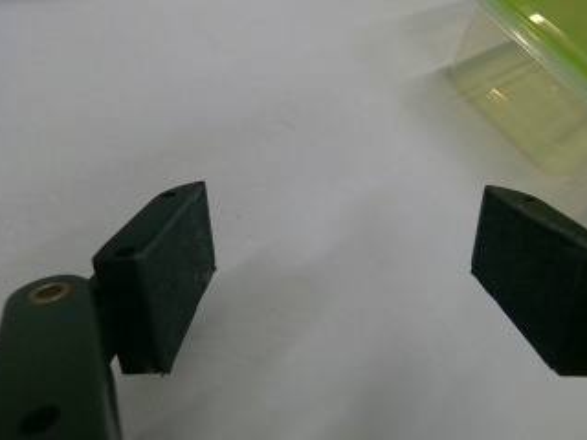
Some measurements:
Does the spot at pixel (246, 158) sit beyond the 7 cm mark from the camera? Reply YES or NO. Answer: YES
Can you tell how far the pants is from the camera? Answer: no pants in view
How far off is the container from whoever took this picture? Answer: about 17.2 cm
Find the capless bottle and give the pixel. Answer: not found
